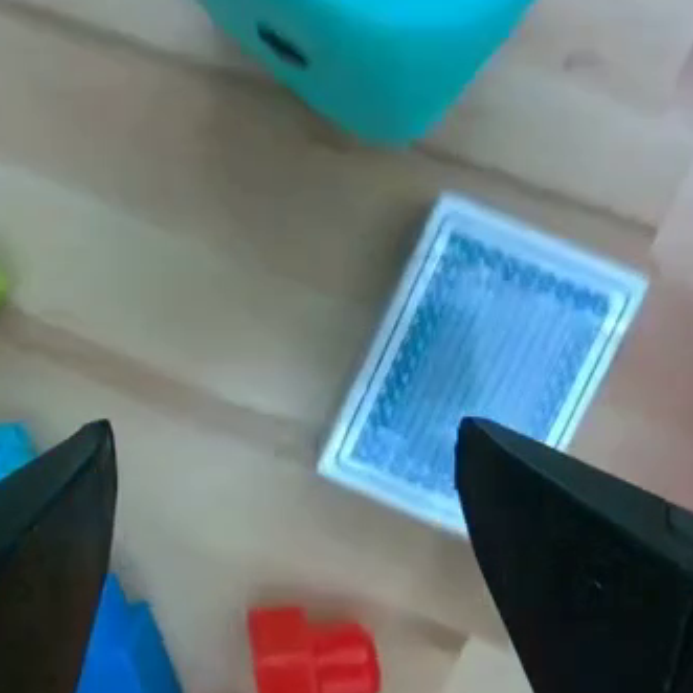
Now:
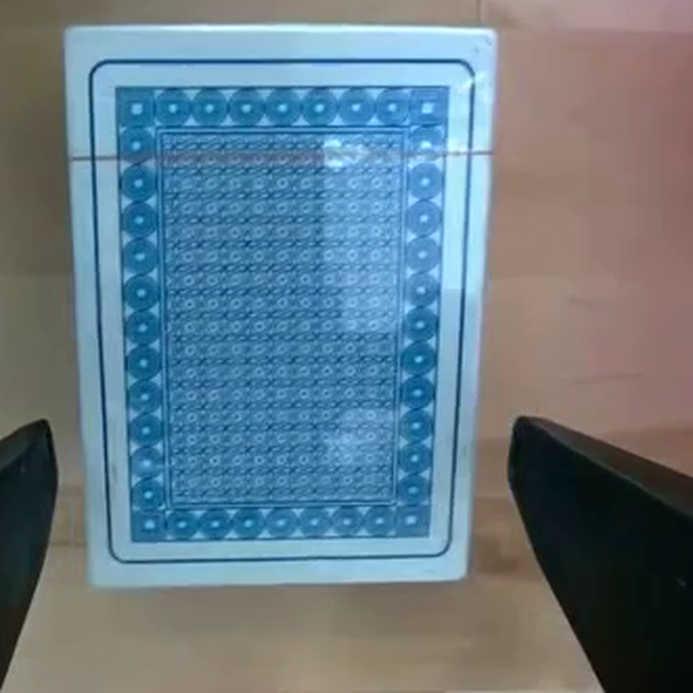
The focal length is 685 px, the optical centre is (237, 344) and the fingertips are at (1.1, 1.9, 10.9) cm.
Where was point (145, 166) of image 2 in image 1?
[449, 273]
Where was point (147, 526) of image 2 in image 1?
[360, 452]
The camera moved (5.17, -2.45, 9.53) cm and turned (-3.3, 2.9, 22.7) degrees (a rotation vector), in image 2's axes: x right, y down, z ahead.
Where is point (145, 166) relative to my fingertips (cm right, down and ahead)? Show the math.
In image 1: (449, 273)
Lens distortion: small
Corrected for the turn = (449, 273) rotated by (3.3, -2.9, -22.7) degrees = (363, 165)
Disparity in x = 363 - 145 = 218 px
Pixels from centre = 363 - 237 = 126 px
Depth = (focal length * move right - pixels from centre * move ahead) / disparity = (685 * 5.17 - 126 * 9.53) / 218 = (3541.45 - 1200.78) / 218 = 2340.67 / 218 = 10.7 cm
Right of the camera = (x - centre x) * depth / focal length = (145 - 237) * 10.7 / 685 = -1.4 cm
Down from the camera = (y - centre y) * depth / focal length = (166 - 344) * 10.7 / 685 = -2.8 cm
Offset = (right, down, depth) - fingertips = (-1.4, -2.8, 10.7) - (1.1, 1.9, 10.9) = (-2.5, -4.7, -0.2) cm
Between the fingers? no
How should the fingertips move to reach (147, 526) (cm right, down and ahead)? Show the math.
In image 1: (360, 452)
Lens distortion: small
Corrected for the turn = (360, 452) rotated by (3.3, -2.9, -22.7) degrees = (349, 364)
Disparity in x = 349 - 147 = 202 px
Pixels from centre = 349 - 237 = 112 px
Depth = (focal length * move right - pixels from centre * move ahead) / disparity = (685 * 5.17 - 112 * 9.53) / 202 = (3541.45 - 1067.36) / 202 = 2474.09 / 202 = 12.2 cm
Right of the camera = (x - centre x) * depth / focal length = (147 - 237) * 12.2 / 685 = -1.6 cm
Down from the camera = (y - centre y) * depth / focal length = (526 - 344) * 12.2 / 685 = 3.2 cm
Offset = (right, down, depth) - fingertips = (-1.6, 3.2, 12.2) - (1.1, 1.9, 10.9) = (-2.7, 1.3, 1.3) cm
Between the fingers? maybe
